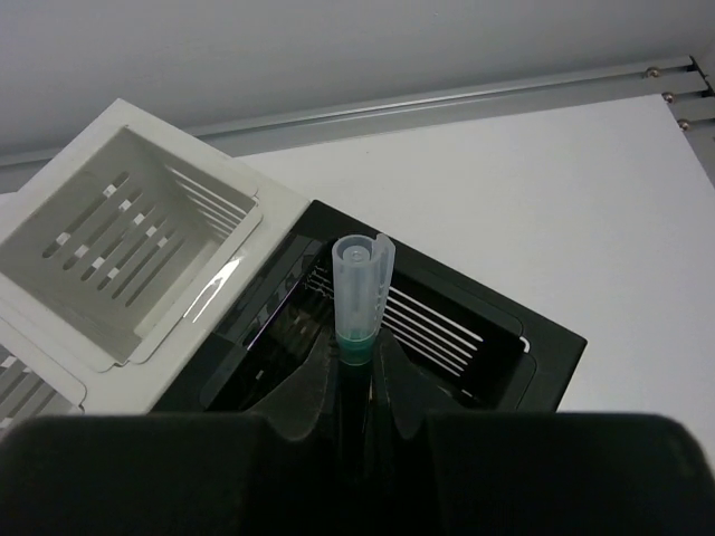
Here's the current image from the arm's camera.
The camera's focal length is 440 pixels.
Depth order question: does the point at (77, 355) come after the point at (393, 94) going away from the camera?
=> No
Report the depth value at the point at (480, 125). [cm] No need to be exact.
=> 34
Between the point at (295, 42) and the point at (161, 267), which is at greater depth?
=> point at (295, 42)
